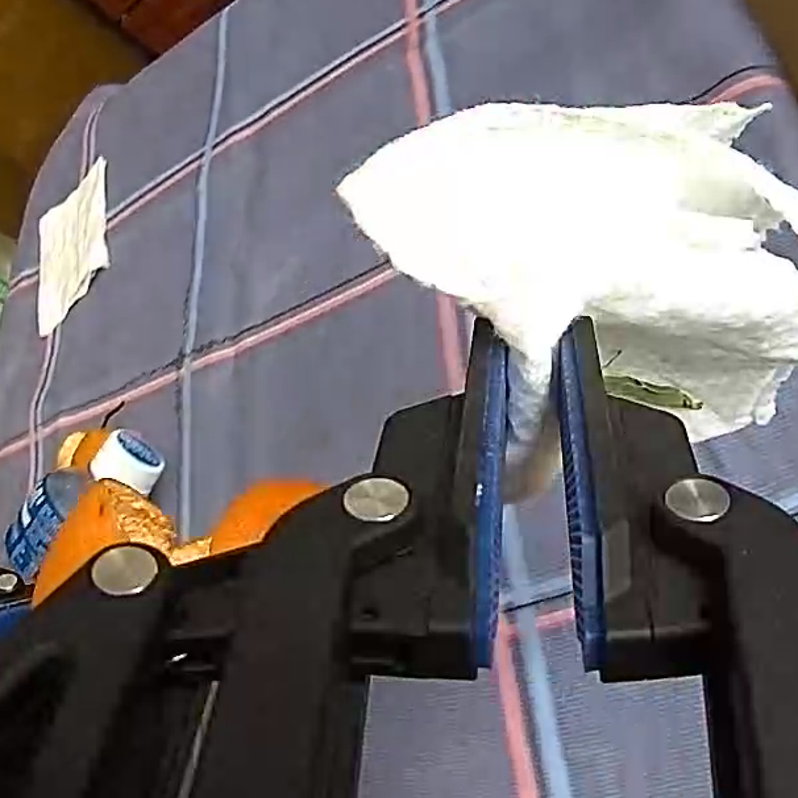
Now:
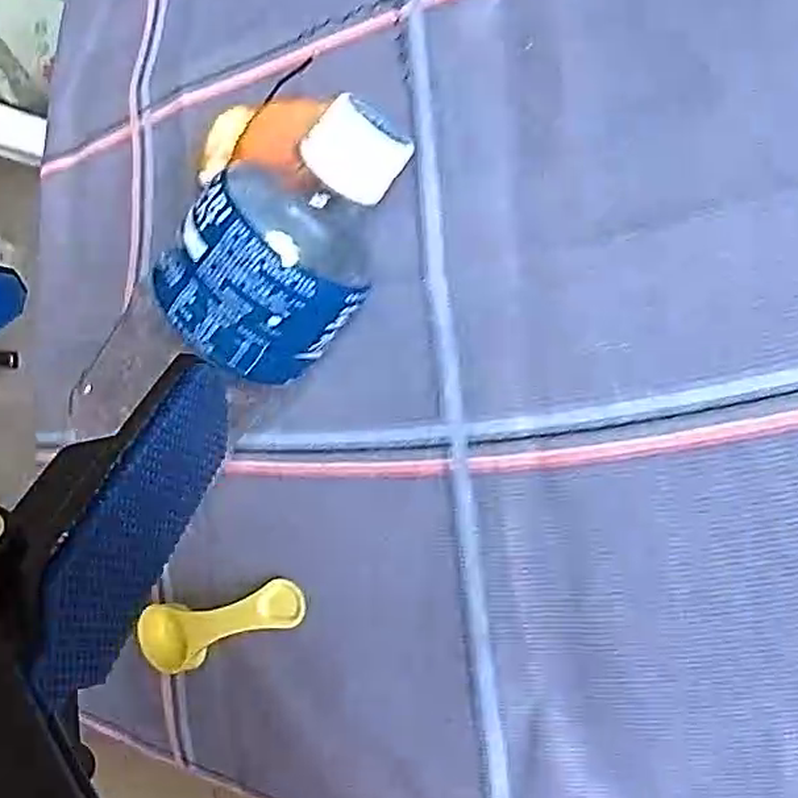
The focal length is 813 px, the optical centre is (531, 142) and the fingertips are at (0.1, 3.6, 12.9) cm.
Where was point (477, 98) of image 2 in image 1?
[214, 442]
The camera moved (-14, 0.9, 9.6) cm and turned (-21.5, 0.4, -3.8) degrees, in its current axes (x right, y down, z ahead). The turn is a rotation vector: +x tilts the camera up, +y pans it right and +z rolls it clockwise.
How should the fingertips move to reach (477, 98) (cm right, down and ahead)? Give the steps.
In image 1: (214, 442)
Lens distortion: too large to triangulate
Estimated depth ≈ 27.5 cm
Right of the camera = (x − centre x) × depth / focal length = (477 − 531) × 27.5 / 813 = -1.8 cm
Down from the camera = (y − centre y) × depth / focal length = (98 − 142) × 27.5 / 813 = -1.5 cm
From the fingertips = (right, down, depth) − fingertips = (-1.8, -1.5, 27.5) − (0.1, 3.6, 12.9) = (-1.9, -5.1, 14.6) cm
Is that point where the fingertips would close? no
